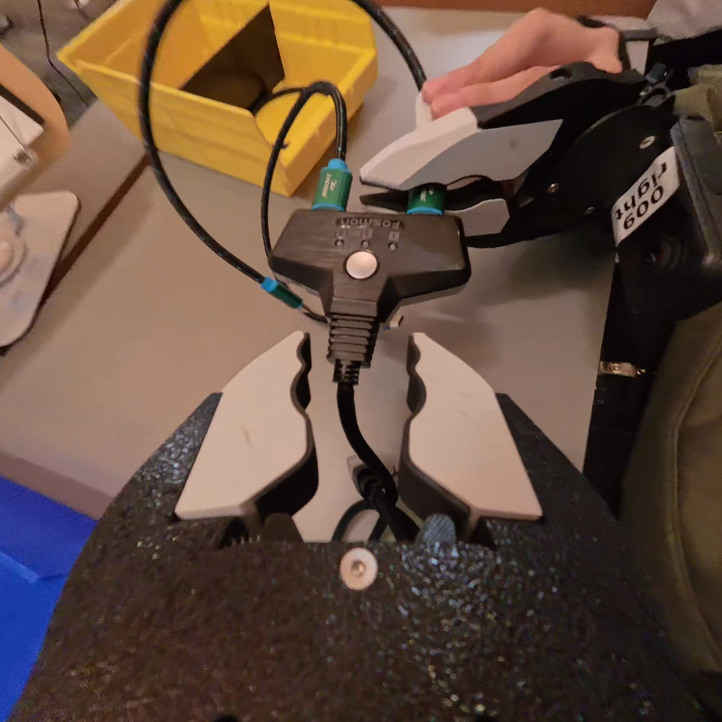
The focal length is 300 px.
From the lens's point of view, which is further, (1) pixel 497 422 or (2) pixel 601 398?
(2) pixel 601 398

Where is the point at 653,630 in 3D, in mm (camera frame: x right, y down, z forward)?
(44, 41, 46)

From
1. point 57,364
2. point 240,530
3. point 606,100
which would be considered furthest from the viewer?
point 57,364

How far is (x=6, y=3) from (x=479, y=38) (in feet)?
13.08

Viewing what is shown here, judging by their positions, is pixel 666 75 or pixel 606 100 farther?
pixel 666 75

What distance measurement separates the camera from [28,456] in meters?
0.29

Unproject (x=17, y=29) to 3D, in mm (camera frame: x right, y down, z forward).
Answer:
(-2369, -2286, 2089)

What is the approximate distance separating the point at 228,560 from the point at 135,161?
22.46 inches

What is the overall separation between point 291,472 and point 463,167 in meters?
0.16

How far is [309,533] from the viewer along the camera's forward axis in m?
0.24

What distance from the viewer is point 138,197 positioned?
0.40 meters

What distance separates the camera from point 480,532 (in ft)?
0.20

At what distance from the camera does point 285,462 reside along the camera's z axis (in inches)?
2.78

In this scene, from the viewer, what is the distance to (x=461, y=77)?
0.482 ft

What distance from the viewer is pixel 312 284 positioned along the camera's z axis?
0.15 meters

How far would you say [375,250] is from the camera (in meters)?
0.15

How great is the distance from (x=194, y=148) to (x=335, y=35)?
217 mm

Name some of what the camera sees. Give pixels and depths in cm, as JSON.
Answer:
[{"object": "loose teal-collared plug", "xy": [281, 295], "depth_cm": 22.8}, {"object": "yellow plastic bin", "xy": [219, 129], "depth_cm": 31.2}, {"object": "grey table", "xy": [137, 293], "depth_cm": 34.6}, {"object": "black T-shaped plastic switch", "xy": [361, 266], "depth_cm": 14.5}]
